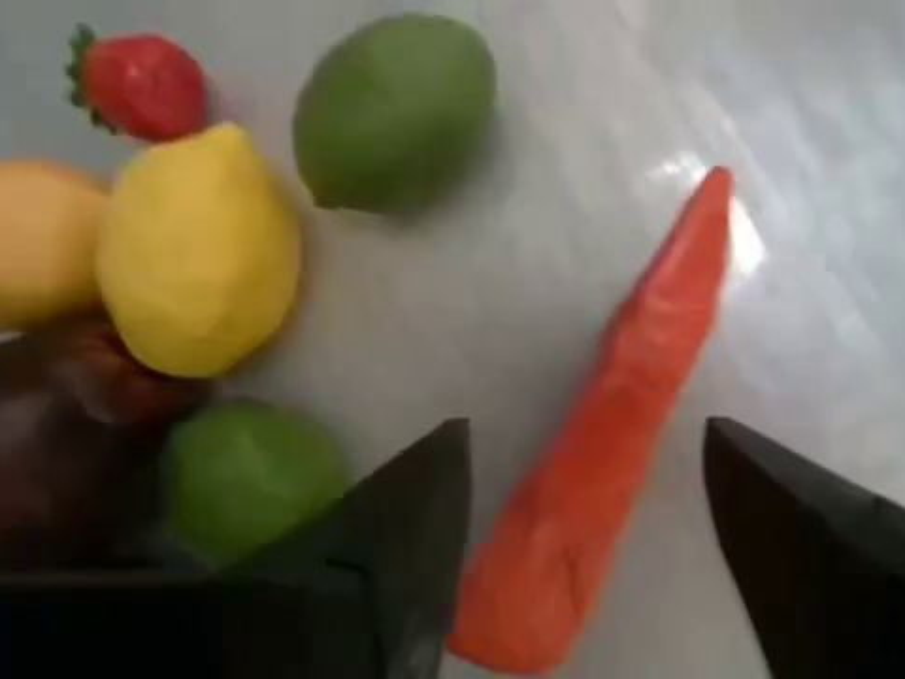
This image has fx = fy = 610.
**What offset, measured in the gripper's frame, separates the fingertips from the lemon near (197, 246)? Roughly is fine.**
The fingertips need to go 4 in left, 1 in up and 2 in forward.

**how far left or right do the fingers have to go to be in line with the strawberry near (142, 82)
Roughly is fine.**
Roughly 5 in left for the strawberry near (142, 82).

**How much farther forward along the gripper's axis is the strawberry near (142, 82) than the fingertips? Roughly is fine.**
Roughly 4 in.

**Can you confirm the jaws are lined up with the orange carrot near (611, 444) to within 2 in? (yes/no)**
yes

